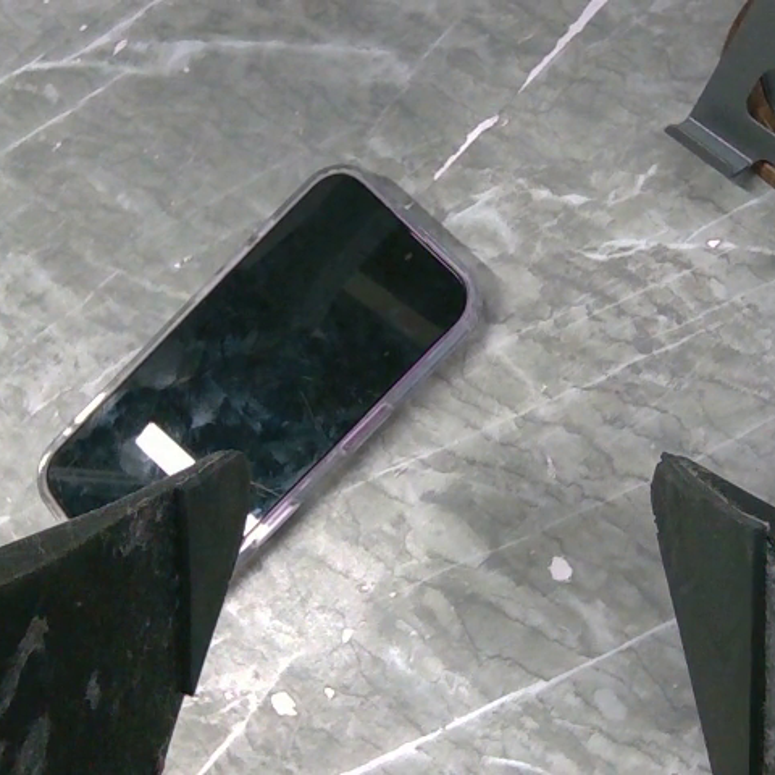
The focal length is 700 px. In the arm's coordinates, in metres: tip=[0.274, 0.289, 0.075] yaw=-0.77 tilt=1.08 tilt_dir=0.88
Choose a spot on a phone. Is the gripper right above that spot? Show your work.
Phone: pixel (280, 367)
Spot straight below the gripper: (494, 490)
Offset right in the picture ≈ -0.067 m
Offset up in the picture ≈ 0.039 m
Picture right, in the arm's axes = (cos(yaw), sin(yaw)) = (cos(-0.77), sin(-0.77)) = (0.718, -0.696)
Picture up, in the arm's axes = (-sin(yaw), cos(yaw)) = (0.696, 0.718)
Move = offset right * picture right + offset up * picture up = -0.067 * (0.718, -0.696) + 0.039 * (0.696, 0.718) = (-0.021, 0.075) m
Target = tip + move = (0.274, 0.289) + (-0.021, 0.075) = (0.253, 0.364) m
Distance to move = sqrt((-0.021)^2 + 0.075^2) = 0.078 m
Lined up (within 0.02 m)? 0.078 >= 0.02, so no
